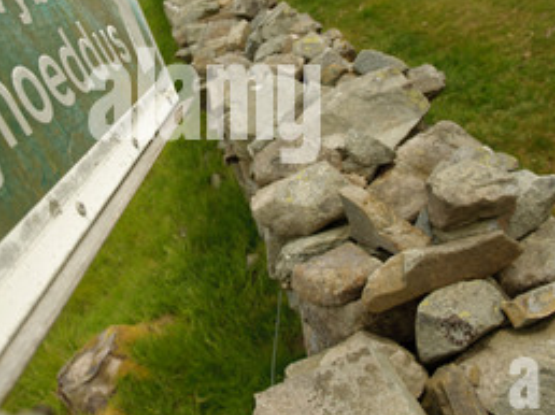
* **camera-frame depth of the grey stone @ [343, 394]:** 1.23 m.
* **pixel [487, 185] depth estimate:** 1.51 m.
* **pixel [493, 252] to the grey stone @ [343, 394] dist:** 0.50 m.
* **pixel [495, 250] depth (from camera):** 1.45 m.
